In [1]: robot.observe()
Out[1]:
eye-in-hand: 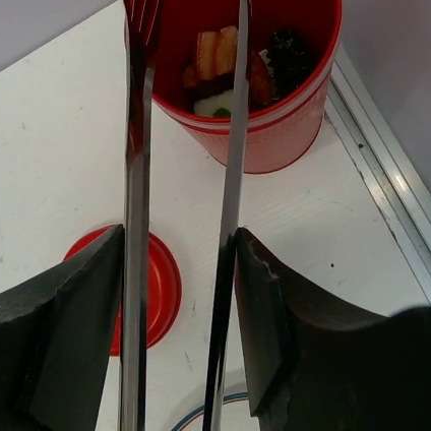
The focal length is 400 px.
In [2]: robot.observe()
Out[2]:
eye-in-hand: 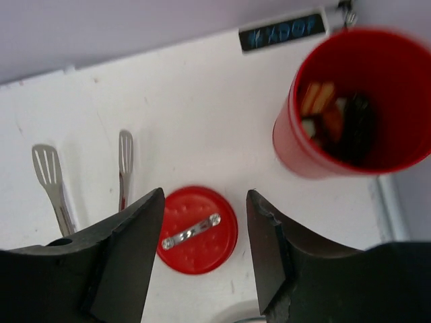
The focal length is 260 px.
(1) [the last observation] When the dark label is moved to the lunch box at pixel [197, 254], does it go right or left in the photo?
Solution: left
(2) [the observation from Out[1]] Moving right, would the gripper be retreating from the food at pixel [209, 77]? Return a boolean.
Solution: false
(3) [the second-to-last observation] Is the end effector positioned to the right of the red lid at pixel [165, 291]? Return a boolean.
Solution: true
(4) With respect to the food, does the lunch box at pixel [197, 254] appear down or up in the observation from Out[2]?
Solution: down
